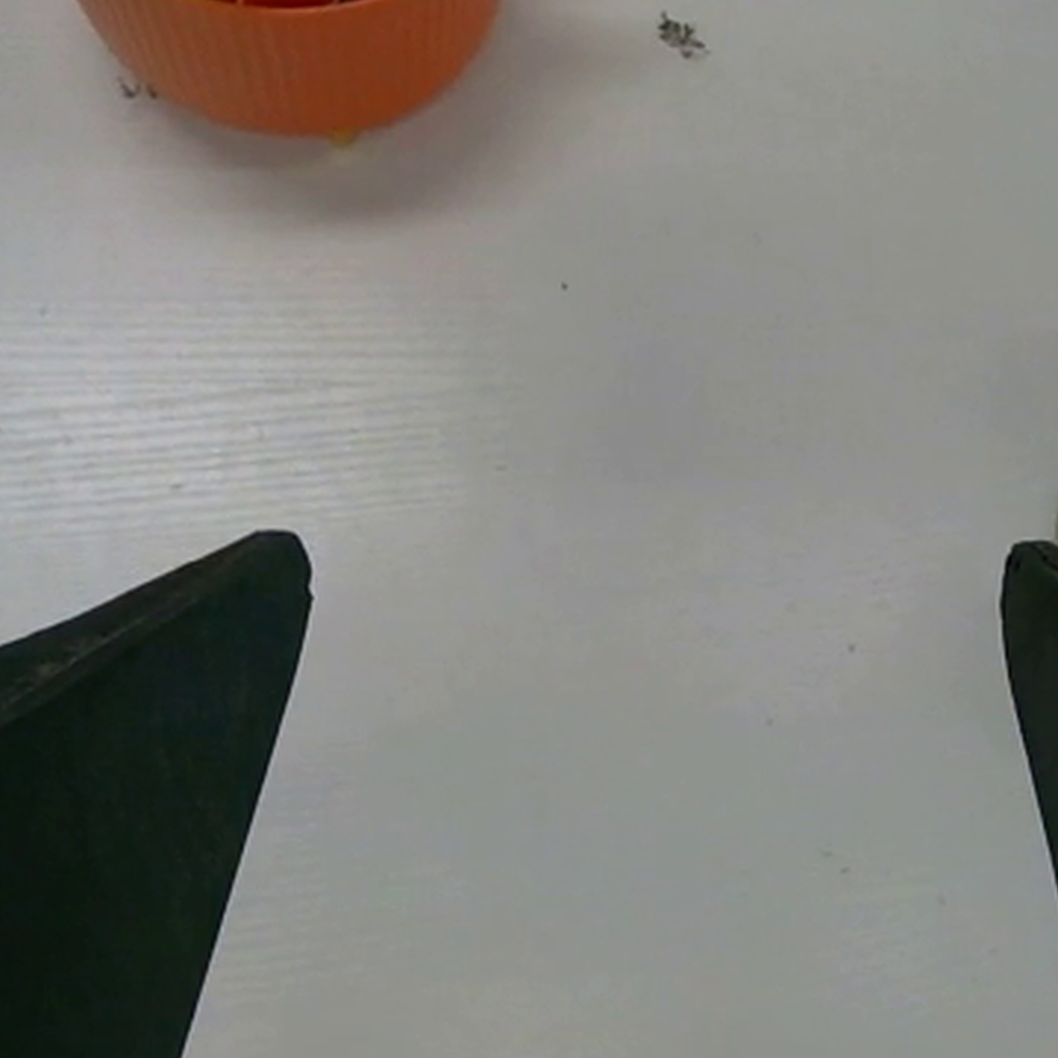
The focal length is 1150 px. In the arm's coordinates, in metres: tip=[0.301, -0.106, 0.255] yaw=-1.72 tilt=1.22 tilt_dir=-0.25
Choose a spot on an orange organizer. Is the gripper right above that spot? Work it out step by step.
Orange organizer: at (277, 42)
Going straight down, the gripper lands at: (485, 707)
Error right in the picture ≈ -0.077 m
Error up in the picture ≈ 0.175 m
Picture right, in the arm's axes = (cos(yaw), sin(yaw)) = (cos(-1.72), sin(-1.72)) = (-0.149, -0.989)
Picture up, in the arm's axes = (-sin(yaw), cos(yaw)) = (0.989, -0.149)
Move = error right × picture right + error up × picture up = -0.077 × (-0.149, -0.989) + 0.175 × (0.989, -0.149) = (0.185, 0.050) m
New position = tip + move = (0.301, -0.106) + (0.185, 0.050) = (0.486, -0.056) m
Distance to move = √(0.185² + 0.050²) = 0.192 m
Lined up (within 0.02 m)? 0.192 ≥ 0.02, so no
